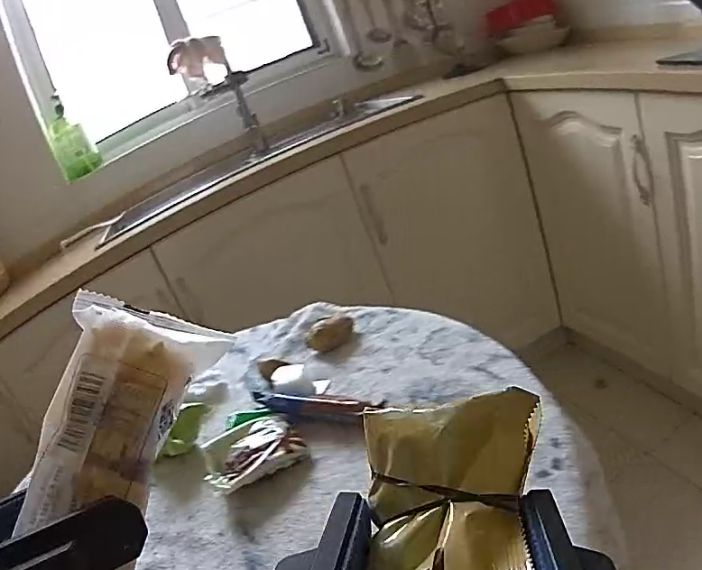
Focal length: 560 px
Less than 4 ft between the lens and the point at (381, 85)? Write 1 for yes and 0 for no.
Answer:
0
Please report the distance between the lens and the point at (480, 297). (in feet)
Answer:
4.5
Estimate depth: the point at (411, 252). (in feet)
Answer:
4.2
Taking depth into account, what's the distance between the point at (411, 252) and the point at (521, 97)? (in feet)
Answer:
1.5
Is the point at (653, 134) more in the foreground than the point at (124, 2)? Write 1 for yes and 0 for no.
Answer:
1
